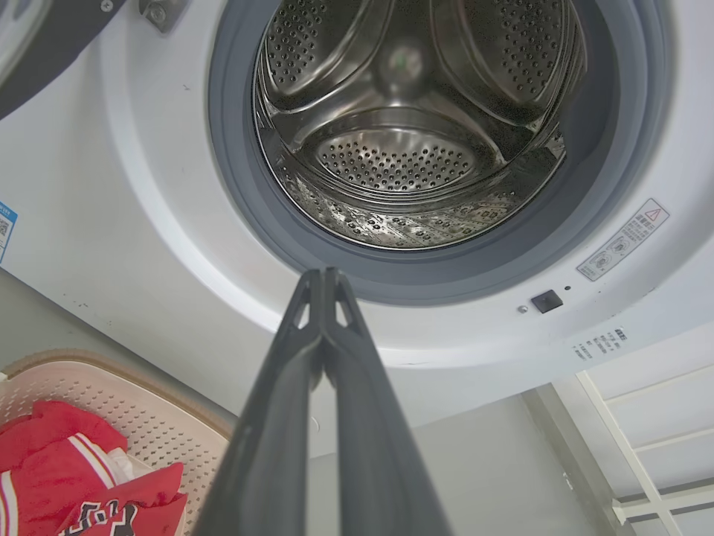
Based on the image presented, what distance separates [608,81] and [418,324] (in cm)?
26.6

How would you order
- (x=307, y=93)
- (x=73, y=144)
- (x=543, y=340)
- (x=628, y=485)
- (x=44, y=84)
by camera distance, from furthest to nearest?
1. (x=628, y=485)
2. (x=307, y=93)
3. (x=543, y=340)
4. (x=73, y=144)
5. (x=44, y=84)

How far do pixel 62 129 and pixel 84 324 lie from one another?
0.29 meters

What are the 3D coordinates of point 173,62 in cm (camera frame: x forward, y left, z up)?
(26.6, 14.1, 15.9)

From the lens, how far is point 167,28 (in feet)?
0.83

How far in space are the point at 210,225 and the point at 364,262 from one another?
16.7 cm

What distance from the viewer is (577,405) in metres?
1.98

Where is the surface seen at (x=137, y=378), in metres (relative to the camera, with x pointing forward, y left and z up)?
(0.358, 0.223, -0.113)

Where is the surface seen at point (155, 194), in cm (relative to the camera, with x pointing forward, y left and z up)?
(33.4, 19.2, 7.0)

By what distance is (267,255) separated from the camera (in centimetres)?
37.3

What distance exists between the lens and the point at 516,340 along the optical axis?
0.40 m

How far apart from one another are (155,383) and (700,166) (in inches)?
20.14

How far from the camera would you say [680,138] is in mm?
265

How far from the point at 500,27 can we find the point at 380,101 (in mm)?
206

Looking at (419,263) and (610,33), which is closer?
(610,33)

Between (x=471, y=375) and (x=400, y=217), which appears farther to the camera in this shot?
(x=400, y=217)

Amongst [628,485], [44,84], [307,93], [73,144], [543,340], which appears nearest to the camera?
[44,84]

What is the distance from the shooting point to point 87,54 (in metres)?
0.25

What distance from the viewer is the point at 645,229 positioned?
312 mm

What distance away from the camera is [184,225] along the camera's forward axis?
1.173 ft

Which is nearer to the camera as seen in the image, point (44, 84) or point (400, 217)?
point (44, 84)

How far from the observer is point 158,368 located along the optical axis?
504 millimetres

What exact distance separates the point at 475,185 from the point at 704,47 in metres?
0.47
